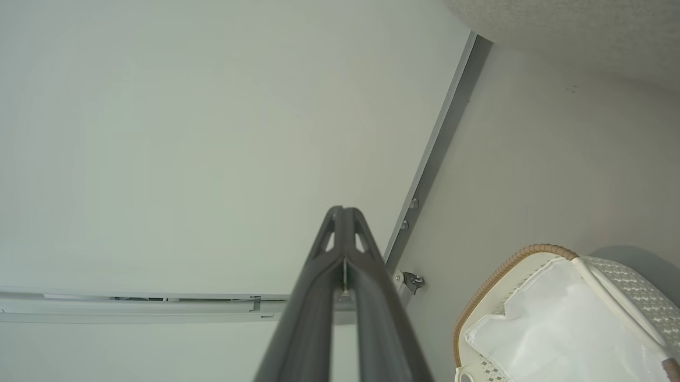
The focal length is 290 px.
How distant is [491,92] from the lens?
2.201 ft

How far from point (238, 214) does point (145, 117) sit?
1.056ft

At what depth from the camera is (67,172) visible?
0.632 meters

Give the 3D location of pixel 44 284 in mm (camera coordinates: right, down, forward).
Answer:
(-869, 276, 786)

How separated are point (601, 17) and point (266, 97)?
0.580 metres

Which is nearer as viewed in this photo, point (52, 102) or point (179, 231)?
point (52, 102)

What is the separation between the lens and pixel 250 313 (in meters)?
0.876

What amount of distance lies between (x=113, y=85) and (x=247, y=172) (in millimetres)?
329

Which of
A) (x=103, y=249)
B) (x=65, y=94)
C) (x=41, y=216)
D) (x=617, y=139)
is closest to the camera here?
(x=617, y=139)

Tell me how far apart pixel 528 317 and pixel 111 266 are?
1.023m

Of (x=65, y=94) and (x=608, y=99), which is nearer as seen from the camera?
(x=608, y=99)

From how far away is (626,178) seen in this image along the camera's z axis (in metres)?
0.397

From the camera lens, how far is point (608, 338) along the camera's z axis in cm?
34.4

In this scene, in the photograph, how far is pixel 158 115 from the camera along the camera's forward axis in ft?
2.015

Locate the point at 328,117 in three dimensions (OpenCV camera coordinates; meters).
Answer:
(-0.027, -0.177, 0.691)

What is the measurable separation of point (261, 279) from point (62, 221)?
55.6cm

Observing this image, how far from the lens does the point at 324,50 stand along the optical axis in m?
0.612

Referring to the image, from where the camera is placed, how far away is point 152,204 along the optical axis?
0.719m

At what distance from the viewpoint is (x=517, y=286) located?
43.6cm

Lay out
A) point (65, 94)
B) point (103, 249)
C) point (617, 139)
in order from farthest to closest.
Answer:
1. point (103, 249)
2. point (65, 94)
3. point (617, 139)

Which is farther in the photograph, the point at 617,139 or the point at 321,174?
the point at 321,174

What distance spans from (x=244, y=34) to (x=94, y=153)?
17.08 inches

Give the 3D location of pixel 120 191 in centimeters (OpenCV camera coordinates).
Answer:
(-53.9, 0.2, 68.3)
